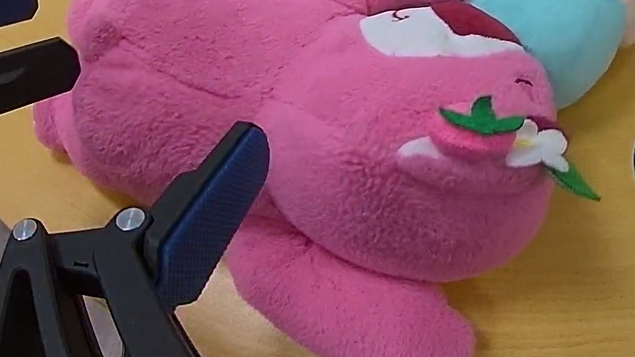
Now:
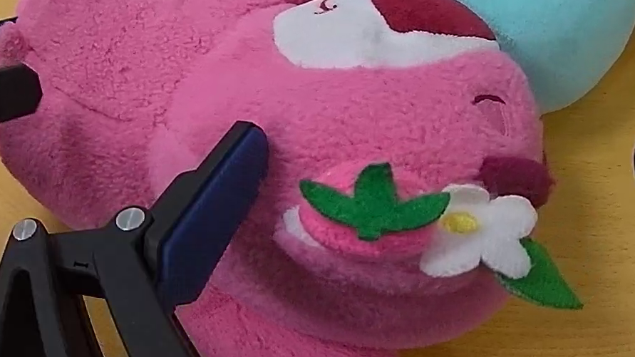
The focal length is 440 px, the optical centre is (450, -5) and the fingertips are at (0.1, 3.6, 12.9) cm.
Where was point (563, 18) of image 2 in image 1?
[567, 35]
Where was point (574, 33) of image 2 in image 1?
[575, 47]
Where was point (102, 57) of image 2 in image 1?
[207, 46]
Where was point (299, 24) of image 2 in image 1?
[382, 27]
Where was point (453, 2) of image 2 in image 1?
[490, 17]
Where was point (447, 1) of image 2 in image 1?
[487, 16]
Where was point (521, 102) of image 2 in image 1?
[544, 86]
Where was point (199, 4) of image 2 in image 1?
[292, 9]
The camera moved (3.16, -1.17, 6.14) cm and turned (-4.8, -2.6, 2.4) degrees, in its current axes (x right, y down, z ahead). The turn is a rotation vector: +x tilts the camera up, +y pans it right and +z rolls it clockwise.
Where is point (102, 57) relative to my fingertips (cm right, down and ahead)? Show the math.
Match in image 1: (207, 46)
Lens distortion: too large to triangulate
Estimated depth ≈ 13.6 cm
Right of the camera ≈ -14.1 cm
Down from the camera ≈ 2.5 cm
From the fingertips = (right, down, depth) - fingertips = (-14.1, 2.5, 13.6) - (0.1, 3.6, 12.9) = (-14.2, -1.1, 0.7) cm
Would closing now pinch that exact spot? no
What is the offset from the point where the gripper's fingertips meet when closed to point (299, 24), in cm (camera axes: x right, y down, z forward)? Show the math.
Match in image 1: (382, 27)
Lens distortion: small
With the camera's turn undone = (382, 27) rotated by (4.8, 2.6, -2.4) degrees = (403, -8)
Disparity in x = 403 - 299 = 104 px
Pixels from centre = 403 - 450 = -47 px
Depth = (focal length × move right - pixels from centre × move ahead) / disparity = (440 × 3.16 - (-47) × 6.14) / 104 = (1390.4 - (-288.58)) / 104 = 1678.98 / 104 = 16.1 cm
Right of the camera ≈ -5.8 cm
Down from the camera ≈ 1.1 cm
From the fingertips = (right, down, depth) - fingertips = (-5.8, 1.1, 16.1) - (0.1, 3.6, 12.9) = (-5.9, -2.5, 3.2) cm
Would closing now pinch that exact spot? no
